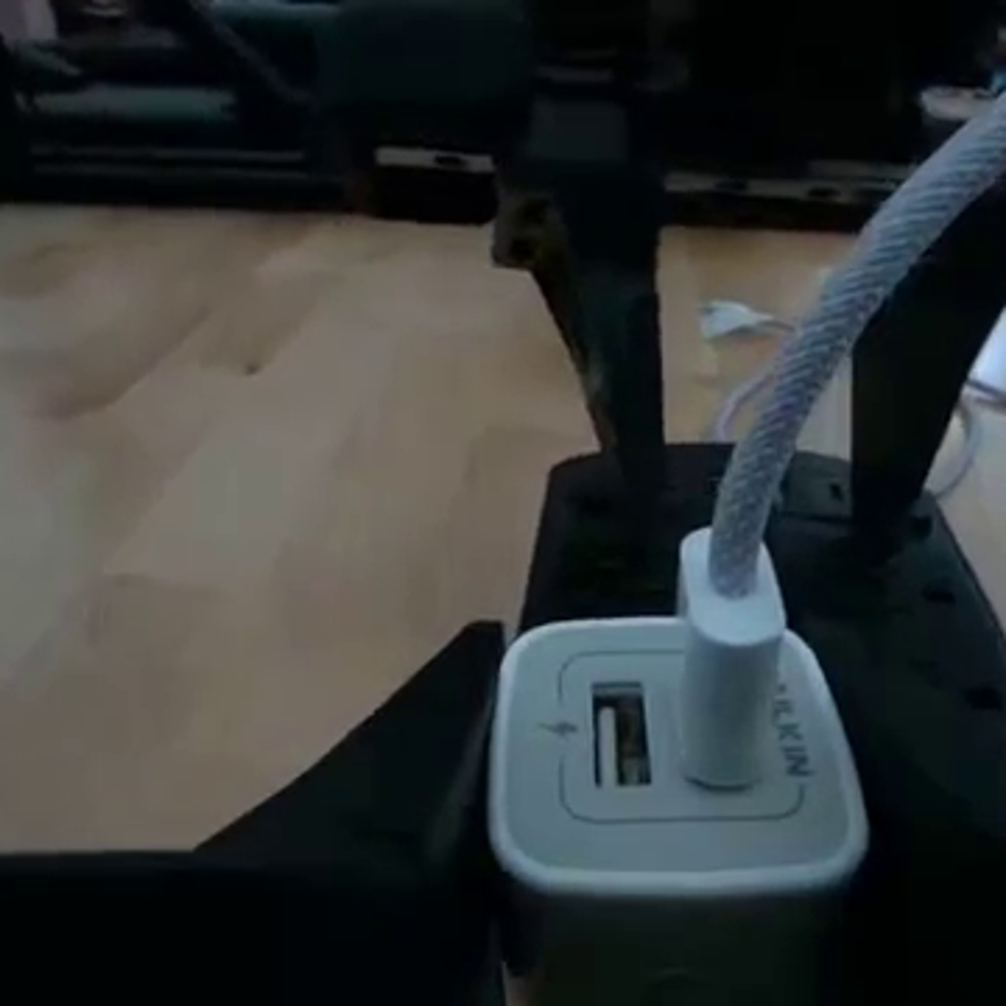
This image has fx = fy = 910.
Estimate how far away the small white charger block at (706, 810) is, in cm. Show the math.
Physical size ≈ 3.0 cm
Endpoints: (490, 813), (861, 808)
Size in pixels = √((861 - 490)² + (813 - 808)²) = 371 px
Depth = focal length × physical size / size in pixels = 910 × 3.0 / 371 = 7.4 cm
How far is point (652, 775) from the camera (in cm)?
7.5
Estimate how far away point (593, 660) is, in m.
0.085
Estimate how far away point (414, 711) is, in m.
0.079
